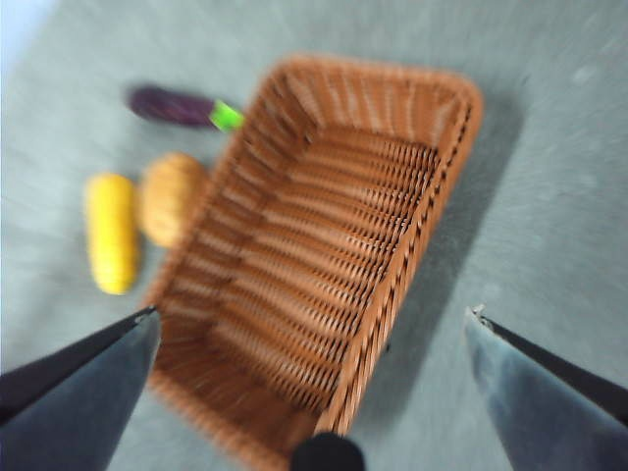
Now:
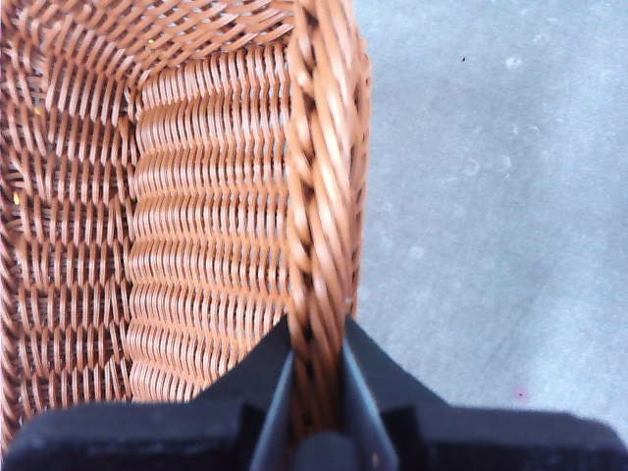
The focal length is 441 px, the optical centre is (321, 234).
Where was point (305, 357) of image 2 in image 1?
moved
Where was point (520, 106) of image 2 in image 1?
[598, 118]
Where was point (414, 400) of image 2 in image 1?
on the gripper
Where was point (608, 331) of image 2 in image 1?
out of view
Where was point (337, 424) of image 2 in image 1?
moved
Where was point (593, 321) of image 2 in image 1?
out of view
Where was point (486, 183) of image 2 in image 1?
[565, 208]
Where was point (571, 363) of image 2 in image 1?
out of view
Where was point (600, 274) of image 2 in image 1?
out of view
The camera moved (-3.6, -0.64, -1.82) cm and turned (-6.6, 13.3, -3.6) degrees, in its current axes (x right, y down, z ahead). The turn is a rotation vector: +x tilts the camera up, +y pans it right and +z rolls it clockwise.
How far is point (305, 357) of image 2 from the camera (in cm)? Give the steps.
In image 1: it moved, so can't triangulate
Depth by eye ≈ 10.3 cm
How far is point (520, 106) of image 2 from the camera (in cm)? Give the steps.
In image 1: (598, 118)
Lens distortion: small
Without the rotation = (598, 118) rotated by (6.6, -13.3, 3.6) degrees = (485, 91)
Parallax in x = 485 − 520 = -35 px
Pixels from centre = 485 − 321 = 164 px
Depth = (focal length × move right − pixels from centre × move ahead) ÷ parallax = (441 × (-3.6) − 164 × (-1.82)) ÷ (-35) = (-1587.6 − (-298.48)) ÷ (-35) = -1289.12 ÷ (-35) = 36.8 cm
